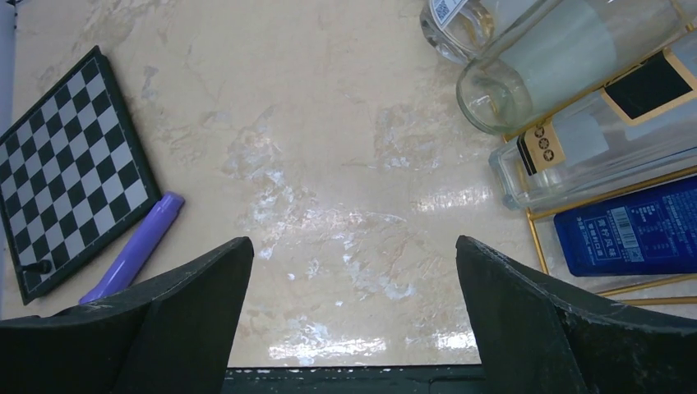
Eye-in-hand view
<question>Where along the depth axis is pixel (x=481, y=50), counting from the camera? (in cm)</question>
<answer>approximately 34.9 cm</answer>
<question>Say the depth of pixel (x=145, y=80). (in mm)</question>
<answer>approximately 571 mm</answer>
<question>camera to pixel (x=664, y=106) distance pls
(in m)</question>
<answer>approximately 0.212 m</answer>
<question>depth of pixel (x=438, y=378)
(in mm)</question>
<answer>approximately 369 mm</answer>
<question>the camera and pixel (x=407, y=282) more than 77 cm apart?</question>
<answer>nope</answer>
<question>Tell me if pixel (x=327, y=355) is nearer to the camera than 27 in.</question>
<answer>yep</answer>
